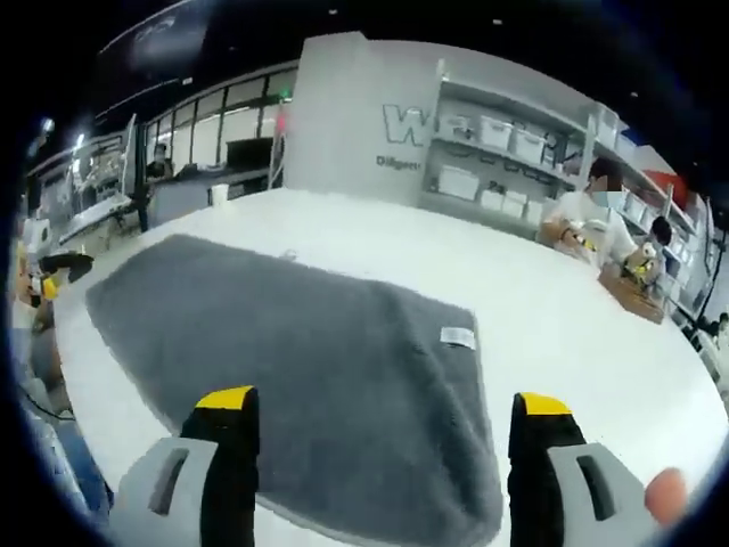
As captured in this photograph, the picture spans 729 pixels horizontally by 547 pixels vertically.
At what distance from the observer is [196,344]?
0.702ft

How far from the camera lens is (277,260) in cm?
41.5

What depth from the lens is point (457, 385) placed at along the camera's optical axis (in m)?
0.226

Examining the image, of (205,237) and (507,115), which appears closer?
(205,237)

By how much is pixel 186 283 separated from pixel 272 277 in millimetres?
158

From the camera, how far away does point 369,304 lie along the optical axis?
336 mm

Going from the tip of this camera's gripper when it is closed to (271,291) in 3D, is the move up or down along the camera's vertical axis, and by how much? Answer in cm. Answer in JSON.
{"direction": "up", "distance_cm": 4.5}

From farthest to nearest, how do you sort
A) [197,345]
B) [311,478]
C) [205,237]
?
[205,237] → [197,345] → [311,478]

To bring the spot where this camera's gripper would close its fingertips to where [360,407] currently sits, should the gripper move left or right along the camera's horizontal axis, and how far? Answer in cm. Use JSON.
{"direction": "left", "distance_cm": 2.7}

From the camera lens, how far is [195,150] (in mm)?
3201

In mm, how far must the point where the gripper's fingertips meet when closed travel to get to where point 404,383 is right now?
109

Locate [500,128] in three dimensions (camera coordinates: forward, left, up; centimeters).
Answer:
(150.2, -102.2, 129.9)

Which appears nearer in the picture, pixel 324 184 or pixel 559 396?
pixel 559 396

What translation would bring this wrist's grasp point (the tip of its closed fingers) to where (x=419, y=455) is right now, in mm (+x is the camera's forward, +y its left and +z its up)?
(31, -23, -84)

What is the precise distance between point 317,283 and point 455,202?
204.6 cm

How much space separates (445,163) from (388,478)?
2743 millimetres

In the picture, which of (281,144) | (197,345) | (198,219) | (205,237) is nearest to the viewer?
(197,345)

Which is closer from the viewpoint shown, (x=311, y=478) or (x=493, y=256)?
(x=311, y=478)

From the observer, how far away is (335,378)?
220 millimetres

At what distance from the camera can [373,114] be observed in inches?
87.99

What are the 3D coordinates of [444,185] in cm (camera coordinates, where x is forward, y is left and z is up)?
(212.3, -64.7, 95.5)

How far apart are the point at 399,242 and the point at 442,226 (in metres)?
0.315

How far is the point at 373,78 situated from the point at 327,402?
304.8 cm

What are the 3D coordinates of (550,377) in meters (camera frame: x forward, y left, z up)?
(0.251, -0.239, -0.129)

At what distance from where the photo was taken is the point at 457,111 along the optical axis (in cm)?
198.1

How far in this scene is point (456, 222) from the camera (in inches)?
36.74

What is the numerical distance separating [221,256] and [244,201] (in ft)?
1.920
